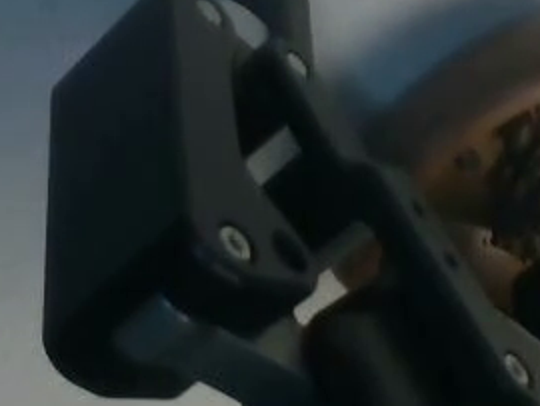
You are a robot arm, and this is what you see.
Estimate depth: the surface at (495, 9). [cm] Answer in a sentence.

The distance between the lens and the surface at (495, 9) is 25.1 cm.

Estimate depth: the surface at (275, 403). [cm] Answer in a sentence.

Along the camera's viewing axis, the surface at (275, 403) is 14.1 cm out.

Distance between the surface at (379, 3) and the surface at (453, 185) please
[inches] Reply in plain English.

Straight-line distance, the surface at (379, 3) to the surface at (453, 185): 1.9 in.

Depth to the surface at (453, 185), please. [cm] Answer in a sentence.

The camera is separated from the surface at (453, 185) by 27.2 cm.

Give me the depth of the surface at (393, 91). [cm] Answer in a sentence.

The distance from the camera to the surface at (393, 91) is 26.1 cm.

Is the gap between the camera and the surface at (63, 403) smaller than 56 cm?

Yep.

